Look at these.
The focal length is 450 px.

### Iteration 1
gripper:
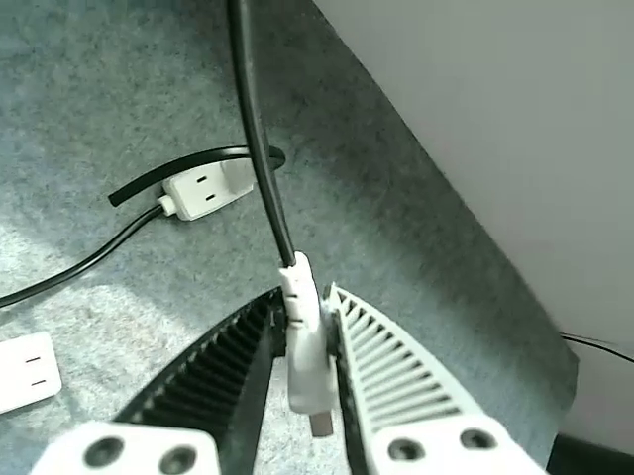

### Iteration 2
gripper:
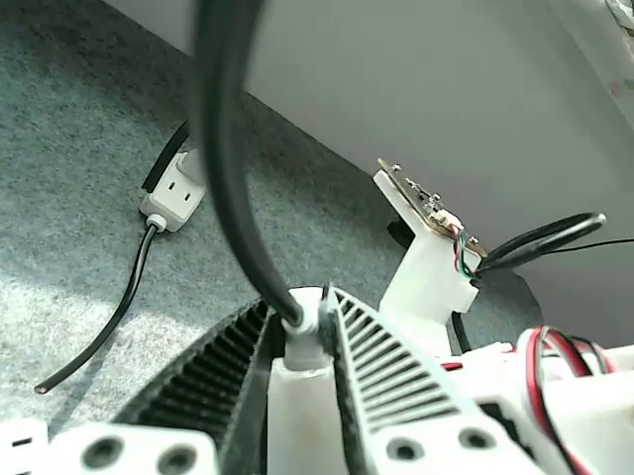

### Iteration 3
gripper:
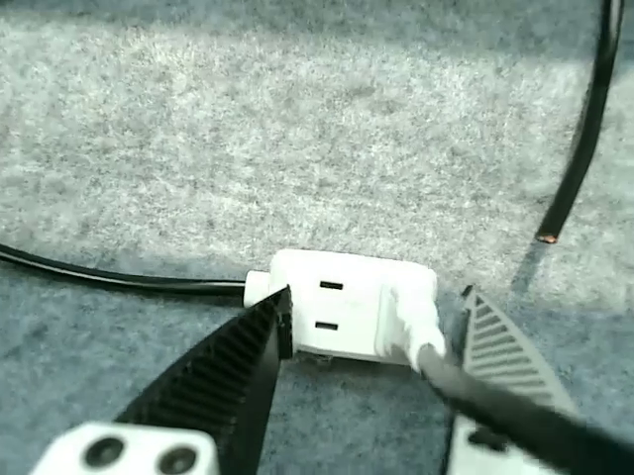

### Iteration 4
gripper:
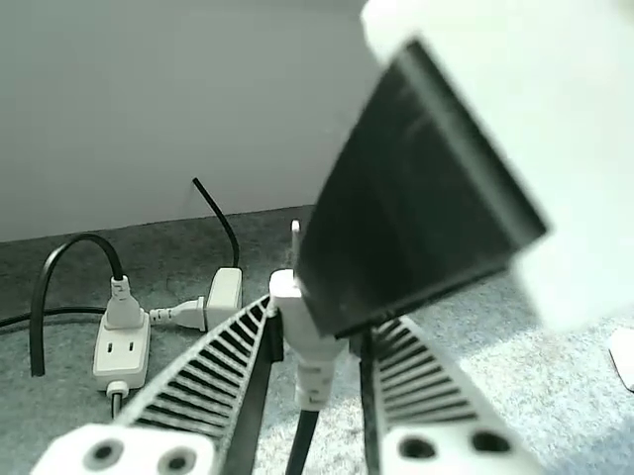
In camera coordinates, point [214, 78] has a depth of 0.383 m.
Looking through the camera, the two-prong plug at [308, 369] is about 0.127 m away.
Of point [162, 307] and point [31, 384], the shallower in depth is point [31, 384].
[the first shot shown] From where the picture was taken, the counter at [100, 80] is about 0.254 m away.
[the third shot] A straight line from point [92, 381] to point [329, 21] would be 0.142 m long.
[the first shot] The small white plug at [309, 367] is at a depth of 0.127 m.
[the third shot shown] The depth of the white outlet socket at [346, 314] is 0.131 m.
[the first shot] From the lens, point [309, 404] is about 0.129 m away.
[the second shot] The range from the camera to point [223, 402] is 0.087 m.
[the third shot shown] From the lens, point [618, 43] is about 0.151 m away.
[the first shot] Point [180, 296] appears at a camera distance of 0.281 m.
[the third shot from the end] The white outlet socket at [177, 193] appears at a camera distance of 0.294 m.
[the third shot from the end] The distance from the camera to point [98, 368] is 0.229 m.
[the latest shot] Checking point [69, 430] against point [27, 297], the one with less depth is point [69, 430].
